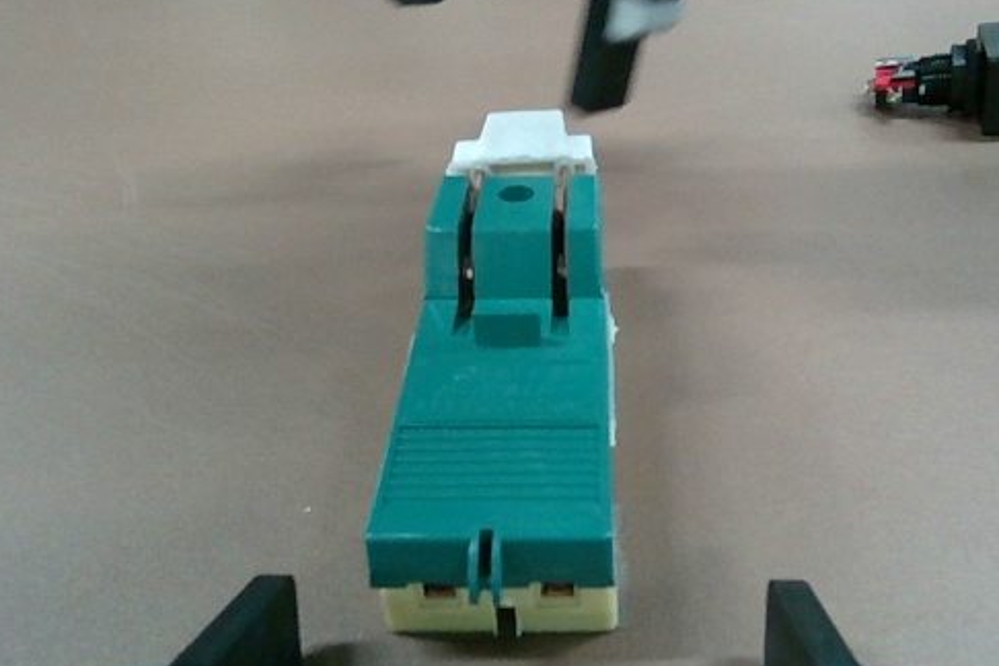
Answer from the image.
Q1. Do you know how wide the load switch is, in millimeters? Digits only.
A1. 43

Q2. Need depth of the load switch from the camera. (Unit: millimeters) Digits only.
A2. 156

